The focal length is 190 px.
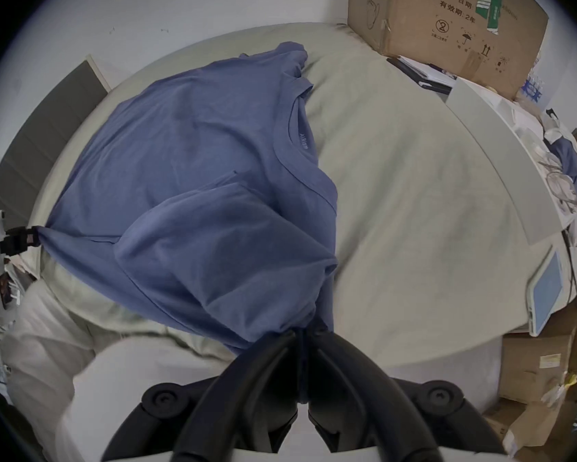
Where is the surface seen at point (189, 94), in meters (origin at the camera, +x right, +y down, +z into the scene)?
(-0.165, -0.223, 0.241)

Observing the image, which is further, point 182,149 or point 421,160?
point 182,149

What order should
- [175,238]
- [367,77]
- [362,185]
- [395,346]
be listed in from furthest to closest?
[367,77]
[362,185]
[175,238]
[395,346]

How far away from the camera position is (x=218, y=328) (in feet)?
0.390

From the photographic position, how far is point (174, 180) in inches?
7.12

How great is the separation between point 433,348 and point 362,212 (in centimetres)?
12.7

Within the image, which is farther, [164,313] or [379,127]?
[379,127]

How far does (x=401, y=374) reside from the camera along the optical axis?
103 mm

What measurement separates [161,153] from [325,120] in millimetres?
203

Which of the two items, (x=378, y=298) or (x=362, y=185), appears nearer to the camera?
(x=378, y=298)

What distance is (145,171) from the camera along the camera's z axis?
0.631 feet

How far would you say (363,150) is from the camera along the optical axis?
7.08 inches

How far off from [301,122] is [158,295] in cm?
21.9

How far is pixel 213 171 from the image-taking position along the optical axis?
179 mm

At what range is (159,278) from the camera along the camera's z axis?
133 millimetres

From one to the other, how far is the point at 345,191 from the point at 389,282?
8.4cm

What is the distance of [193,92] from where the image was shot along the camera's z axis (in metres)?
0.243

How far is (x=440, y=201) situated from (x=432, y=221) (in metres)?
0.028

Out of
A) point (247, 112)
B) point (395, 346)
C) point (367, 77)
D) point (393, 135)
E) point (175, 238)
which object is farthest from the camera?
point (367, 77)

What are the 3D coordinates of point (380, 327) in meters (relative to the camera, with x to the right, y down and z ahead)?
(0.064, 0.068, 0.117)

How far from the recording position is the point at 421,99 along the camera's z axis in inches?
8.80

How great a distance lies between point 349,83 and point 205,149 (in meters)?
0.239

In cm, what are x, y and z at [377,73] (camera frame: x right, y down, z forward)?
(16.2, -30.2, 26.2)
